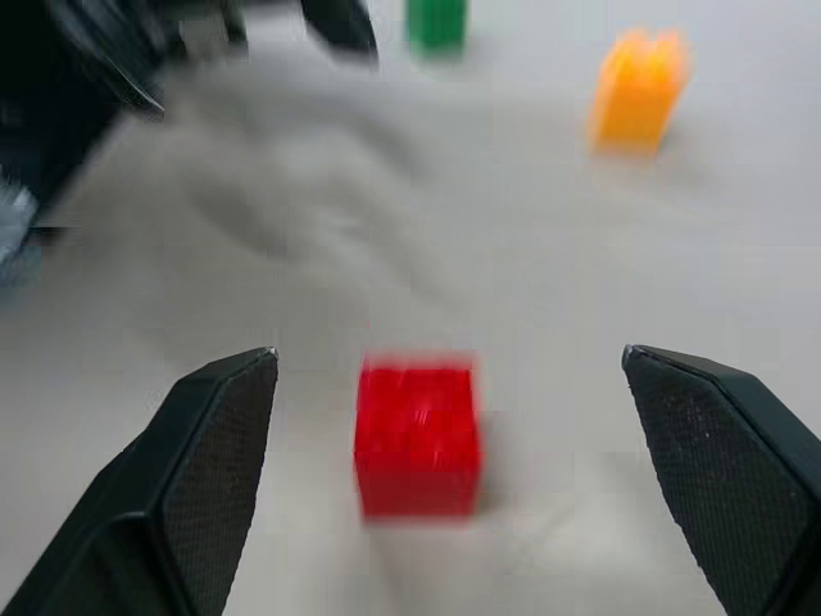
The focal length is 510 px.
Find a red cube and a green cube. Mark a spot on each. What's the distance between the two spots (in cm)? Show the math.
Red cube: at (417, 452), depth ≈ 12.0 cm
Green cube: at (438, 22), depth ≈ 31.3 cm
Difference in the image plane ≈ 21.2 cm
Depth difference = 31.3 - 12.0 = 19.3 cm
Distance = √(difference in the image plane² + depth difference²) = √(21.2² + 19.3²) = 28.7 cm
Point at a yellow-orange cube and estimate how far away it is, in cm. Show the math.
Location: (643, 77)
Edge pixels: (599, 82), (676, 99)
Span in the image = √((676 - 599)² + (99 - 82)²) = 79 px
Physical span ≈ 3.6 cm
Distance from the camera = focal length · physical span / span in the image = 510 · 3.6 / 79 = 23.2 cm
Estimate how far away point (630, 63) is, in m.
0.24
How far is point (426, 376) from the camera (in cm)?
13.1
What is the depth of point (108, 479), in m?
0.06
